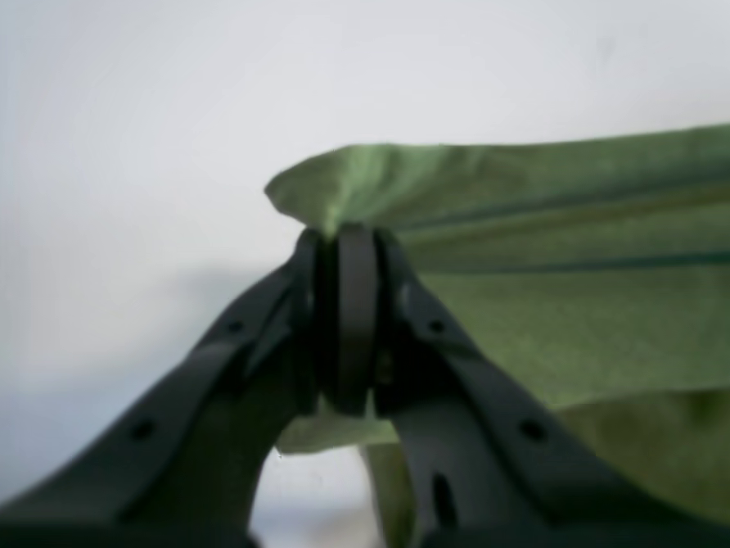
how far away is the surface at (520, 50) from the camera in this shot I'd estimate 0.210 m.
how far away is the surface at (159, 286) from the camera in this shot I'd estimate 0.246 m.
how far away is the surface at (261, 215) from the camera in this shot I'd estimate 0.238 m.
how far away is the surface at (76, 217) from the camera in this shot I'd estimate 0.267 m.
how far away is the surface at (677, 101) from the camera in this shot I'd estimate 0.186 m.
